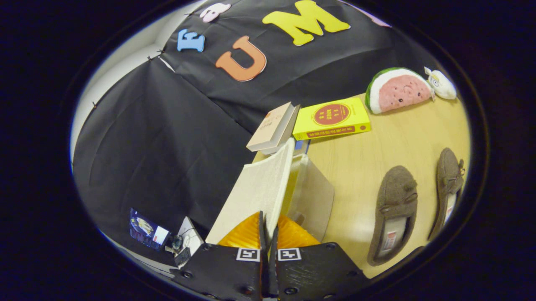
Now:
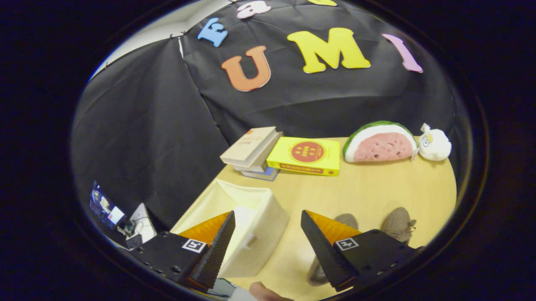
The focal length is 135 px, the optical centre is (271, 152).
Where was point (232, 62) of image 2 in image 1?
[224, 58]
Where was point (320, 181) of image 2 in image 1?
[355, 139]
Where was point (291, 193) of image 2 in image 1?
[329, 161]
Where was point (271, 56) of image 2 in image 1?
[258, 41]
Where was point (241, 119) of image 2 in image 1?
[256, 107]
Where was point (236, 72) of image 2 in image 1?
[233, 66]
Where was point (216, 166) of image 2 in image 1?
[246, 159]
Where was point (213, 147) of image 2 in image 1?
[239, 143]
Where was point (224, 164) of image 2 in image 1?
[253, 154]
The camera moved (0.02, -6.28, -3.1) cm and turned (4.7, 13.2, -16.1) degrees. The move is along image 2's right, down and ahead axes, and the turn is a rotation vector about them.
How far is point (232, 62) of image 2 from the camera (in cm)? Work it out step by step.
Match in image 1: (224, 58)
Lens distortion: too large to triangulate
Estimated depth ~ 67.3 cm
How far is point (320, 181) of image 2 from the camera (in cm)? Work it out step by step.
Match in image 1: (355, 139)
Lens distortion: too large to triangulate
Estimated depth ~ 42.8 cm
